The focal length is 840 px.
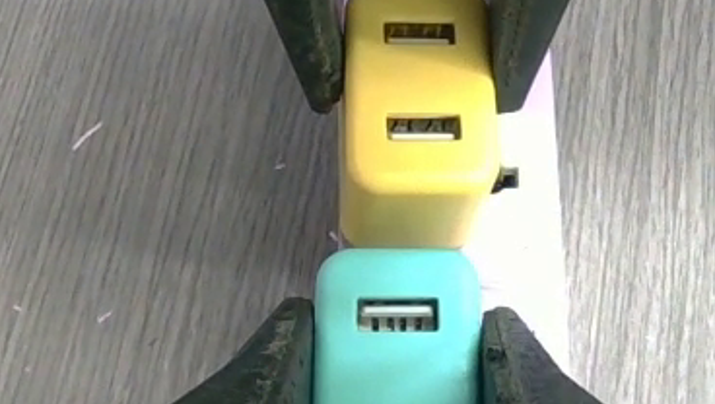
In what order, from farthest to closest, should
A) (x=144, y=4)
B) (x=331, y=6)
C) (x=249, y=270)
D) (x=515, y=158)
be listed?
(x=144, y=4)
(x=249, y=270)
(x=515, y=158)
(x=331, y=6)

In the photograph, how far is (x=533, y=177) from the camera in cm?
18.4

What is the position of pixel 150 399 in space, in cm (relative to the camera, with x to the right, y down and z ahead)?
(-4.9, 4.7, 20.1)

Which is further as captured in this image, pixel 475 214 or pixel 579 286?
pixel 579 286

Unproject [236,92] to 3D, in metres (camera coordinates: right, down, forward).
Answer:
(-0.032, -0.029, 0.227)

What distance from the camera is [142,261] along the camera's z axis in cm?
21.2

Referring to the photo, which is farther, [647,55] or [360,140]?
[647,55]

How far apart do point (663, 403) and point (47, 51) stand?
184 mm

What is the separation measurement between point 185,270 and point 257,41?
6.6cm

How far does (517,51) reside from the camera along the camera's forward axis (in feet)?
0.441

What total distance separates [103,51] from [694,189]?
16.1cm

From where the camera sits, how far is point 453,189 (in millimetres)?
138

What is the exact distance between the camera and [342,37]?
0.488 feet

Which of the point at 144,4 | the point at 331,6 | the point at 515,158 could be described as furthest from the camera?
the point at 144,4

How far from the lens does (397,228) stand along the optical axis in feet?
0.495

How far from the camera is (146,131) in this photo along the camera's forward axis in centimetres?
22.4

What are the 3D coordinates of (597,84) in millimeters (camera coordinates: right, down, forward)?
(65, -32, 224)

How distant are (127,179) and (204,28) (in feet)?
0.155

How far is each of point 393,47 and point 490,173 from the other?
0.028m

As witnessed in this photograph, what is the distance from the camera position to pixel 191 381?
202 mm

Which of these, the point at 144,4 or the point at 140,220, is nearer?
the point at 140,220

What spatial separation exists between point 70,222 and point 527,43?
133 mm

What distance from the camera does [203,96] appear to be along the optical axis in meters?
0.227
